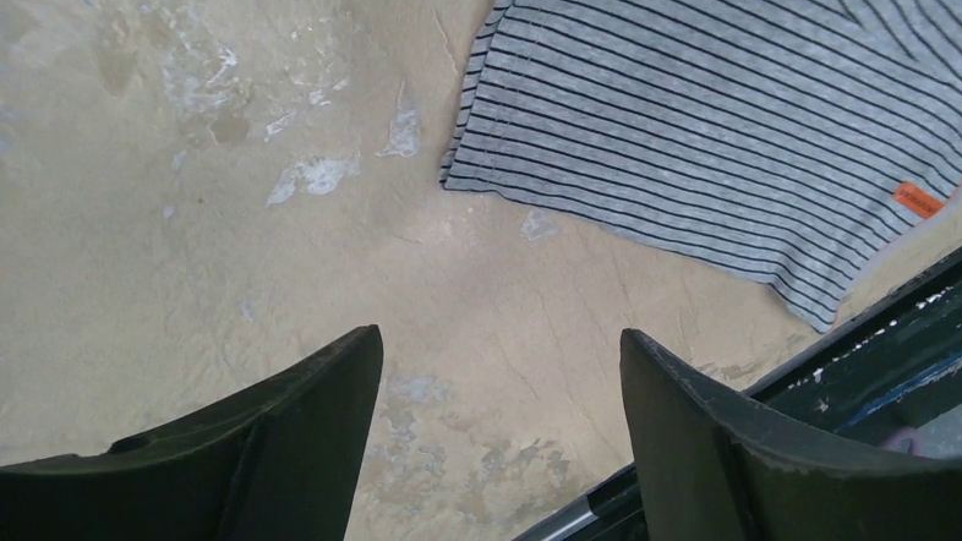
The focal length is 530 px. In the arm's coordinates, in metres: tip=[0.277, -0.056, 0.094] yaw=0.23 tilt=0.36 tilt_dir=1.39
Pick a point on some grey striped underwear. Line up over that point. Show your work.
Grey striped underwear: pixel (715, 97)
Where the gripper would land: (476, 204)
Gap right in the picture ≈ 0.101 m
Gap up in the picture ≈ 0.042 m
Picture right, in the arm's axes = (cos(yaw), sin(yaw)) = (cos(0.23), sin(0.23)) = (0.974, 0.228)
Picture up, in the arm's axes = (-sin(yaw), cos(yaw)) = (-0.228, 0.974)
Move = gap right × picture right + gap up × picture up = 0.101 × (0.974, 0.228) + 0.042 × (-0.228, 0.974) = (0.089, 0.064) m
Goal = tip + move = (0.277, -0.056) + (0.089, 0.064) = (0.366, 0.008) m
Distance to move = √(0.089² + 0.064²) = 0.110 m
Lined up already (within 0.02 m)? 0.110 ≥ 0.02, so no
